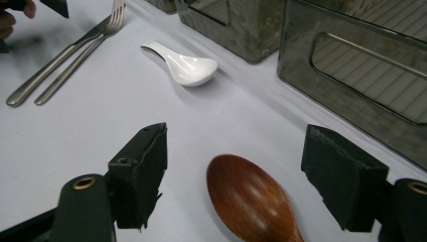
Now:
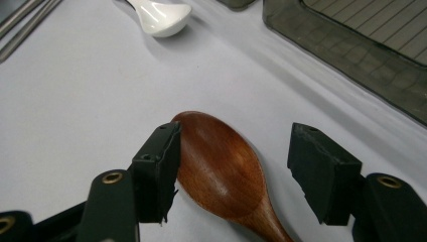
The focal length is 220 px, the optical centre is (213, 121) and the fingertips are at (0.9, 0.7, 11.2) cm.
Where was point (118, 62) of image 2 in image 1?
[151, 106]
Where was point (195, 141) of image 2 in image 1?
[230, 180]
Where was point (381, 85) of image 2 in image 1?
[381, 132]
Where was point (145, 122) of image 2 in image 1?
[181, 161]
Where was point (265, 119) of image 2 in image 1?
[286, 160]
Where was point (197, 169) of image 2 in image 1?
[232, 205]
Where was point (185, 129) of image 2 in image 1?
[221, 169]
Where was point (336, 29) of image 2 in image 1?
[338, 85]
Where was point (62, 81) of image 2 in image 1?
[101, 122]
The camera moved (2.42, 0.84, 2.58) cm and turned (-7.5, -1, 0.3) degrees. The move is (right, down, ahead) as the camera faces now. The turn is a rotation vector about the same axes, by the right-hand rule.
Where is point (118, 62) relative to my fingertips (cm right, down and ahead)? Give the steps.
Match in image 1: (151, 106)
Lens distortion: small
With the camera's turn undone = (151, 106) rotated by (7.5, 1, -0.3) degrees = (154, 77)
Parallax in x = 154 - 118 = 36 px
Pixels from centre = 154 - 213 = -59 px
Depth = (focal length * move right - pixels from centre * move ahead) / parallax = (220 * 2.42 - (-59) * 2.58) / 36 = (532.4 - (-152.22)) / 36 = 684.62 / 36 = 19.0 cm
Right of the camera = (x - centre x) * depth / focal length = (118 - 213) * 19.0 / 220 = -8.2 cm
Down from the camera = (y - centre y) * depth / focal length = (62 - 121) * 19.0 / 220 = -5.1 cm
From the fingertips = (right, down, depth) - fingertips = (-8.2, -5.1, 19.0) - (0.9, 0.7, 11.2) = (-9.1, -5.8, 7.8) cm
Between the fingers? no
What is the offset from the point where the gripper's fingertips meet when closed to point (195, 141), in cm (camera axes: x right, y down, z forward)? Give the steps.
Match in image 1: (230, 180)
Lens distortion: small
With the camera's turn undone = (230, 180) rotated by (7.5, 1, -0.3) degrees = (234, 150)
Parallax in x = 234 - 195 = 39 px
Pixels from centre = 234 - 213 = 21 px
Depth = (focal length * move right - pixels from centre * move ahead) / parallax = (220 * 2.42 - 21 * 2.58) / 39 = (532.4 - 54.18) / 39 = 478.22 / 39 = 12.3 cm
Right of the camera = (x - centre x) * depth / focal length = (195 - 213) * 12.3 / 220 = -1.0 cm
Down from the camera = (y - centre y) * depth / focal length = (141 - 121) * 12.3 / 220 = 1.1 cm
From the fingertips = (right, down, depth) - fingertips = (-1.0, 1.1, 12.3) - (0.9, 0.7, 11.2) = (-1.9, 0.4, 1.1) cm
Between the fingers? maybe
